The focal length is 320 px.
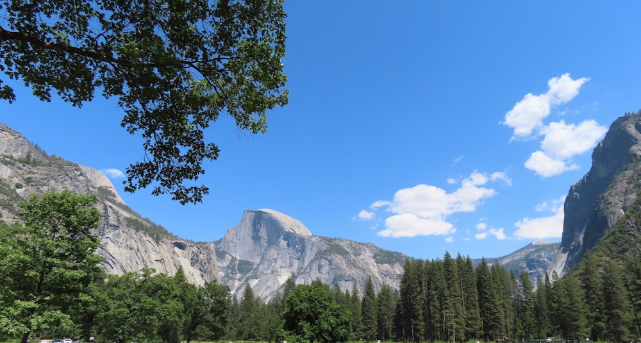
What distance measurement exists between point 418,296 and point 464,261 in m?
13.6

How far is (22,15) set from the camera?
21.3 feet

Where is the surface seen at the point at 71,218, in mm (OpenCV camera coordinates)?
(-15072, 2832, 19375)

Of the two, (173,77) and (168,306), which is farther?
(168,306)

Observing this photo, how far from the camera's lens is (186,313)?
5891cm

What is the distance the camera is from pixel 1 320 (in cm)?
1570

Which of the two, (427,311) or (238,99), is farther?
(427,311)

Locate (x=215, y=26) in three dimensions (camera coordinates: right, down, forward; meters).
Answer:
(-2.49, -3.42, 7.55)

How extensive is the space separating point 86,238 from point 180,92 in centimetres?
1777

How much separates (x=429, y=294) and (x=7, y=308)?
60194 millimetres

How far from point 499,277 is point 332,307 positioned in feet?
164

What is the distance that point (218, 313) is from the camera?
65.2 metres

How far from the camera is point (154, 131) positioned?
27.8 feet

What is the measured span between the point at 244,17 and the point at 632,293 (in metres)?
64.5

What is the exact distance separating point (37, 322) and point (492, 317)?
216ft

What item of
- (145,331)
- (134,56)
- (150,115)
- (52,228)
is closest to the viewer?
(134,56)

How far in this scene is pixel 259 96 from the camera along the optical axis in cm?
845

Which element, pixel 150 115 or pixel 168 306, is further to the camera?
pixel 168 306

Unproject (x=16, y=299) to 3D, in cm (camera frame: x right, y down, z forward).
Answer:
(-1635, 687, 1725)

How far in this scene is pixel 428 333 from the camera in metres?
61.7

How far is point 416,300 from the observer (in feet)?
204

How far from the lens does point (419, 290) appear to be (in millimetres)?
63375

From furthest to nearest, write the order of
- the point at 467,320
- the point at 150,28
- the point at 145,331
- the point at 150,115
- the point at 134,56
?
the point at 467,320, the point at 145,331, the point at 150,115, the point at 150,28, the point at 134,56
